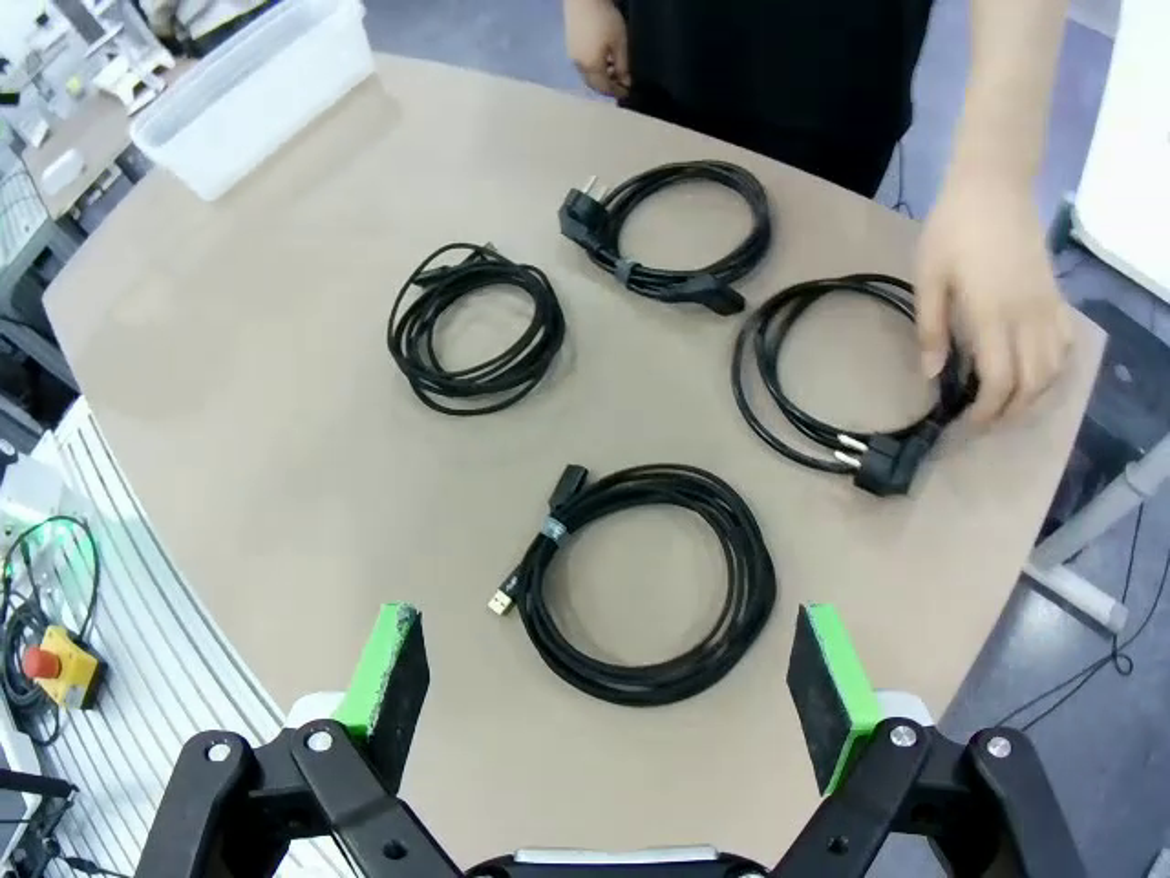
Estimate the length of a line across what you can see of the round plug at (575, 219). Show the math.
Actual span ~ 3.9 cm
Endpoints: (559, 225), (604, 210)
Span in the image = sqrt((604 - 559)**2 + (225 - 210)**2) = 47 px
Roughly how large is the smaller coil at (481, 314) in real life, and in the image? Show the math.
Actual span ~ 13.1 cm
Endpoints: (435, 408), (509, 261)
Span in the image = sqrt((509 - 435)**2 + (408 - 261)**2) = 165 px
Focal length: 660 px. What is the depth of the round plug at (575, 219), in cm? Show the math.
Distance from the camera = focal length * actual span / span in the image = 660 * 3.9 / 47 = 54.8 cm
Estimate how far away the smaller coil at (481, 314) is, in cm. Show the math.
Distance from the camera = focal length * actual span / span in the image = 660 * 13.1 / 165 = 52.4 cm
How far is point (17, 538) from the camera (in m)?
0.678
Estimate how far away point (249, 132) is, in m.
0.672
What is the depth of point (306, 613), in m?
0.443
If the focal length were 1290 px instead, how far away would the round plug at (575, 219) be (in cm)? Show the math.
Distance from the camera = focal length * actual span / span in the image = 1290 * 3.9 / 47 = 107.0 cm
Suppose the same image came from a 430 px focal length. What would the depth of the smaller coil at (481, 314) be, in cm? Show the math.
Distance from the camera = focal length * actual span / span in the image = 430 * 13.1 / 165 = 34.1 cm
